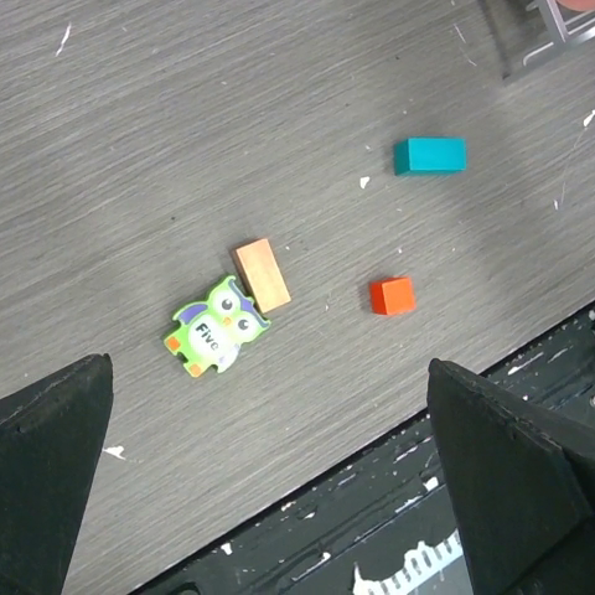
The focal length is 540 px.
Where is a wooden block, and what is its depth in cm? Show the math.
Position in the image: (260, 274)
Edges: (247, 242), (274, 308)
Span in the image = sqrt((274 - 247)^2 + (308 - 242)^2) = 71 px
Physical span: about 5.1 cm
Depth = focal length * physical span / span in the image = 540 * 5.1 / 71 = 38.8 cm
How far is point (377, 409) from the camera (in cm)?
43.9
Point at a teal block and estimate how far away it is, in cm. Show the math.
Position in the image: (430, 154)
Edges: (393, 156), (466, 156)
Span in the image = 466 - 393 = 73 px
Physical span: about 5.7 cm
Depth = focal length * physical span / span in the image = 540 * 5.7 / 73 = 42.2 cm
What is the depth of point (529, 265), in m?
0.470
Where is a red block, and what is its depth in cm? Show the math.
Position in the image: (392, 296)
Edges: (369, 300), (413, 292)
Span in the image = sqrt((413 - 369)^2 + (300 - 292)^2) = 45 px
Physical span: about 3.4 cm
Depth = focal length * physical span / span in the image = 540 * 3.4 / 45 = 40.8 cm
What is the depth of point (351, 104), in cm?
42.3
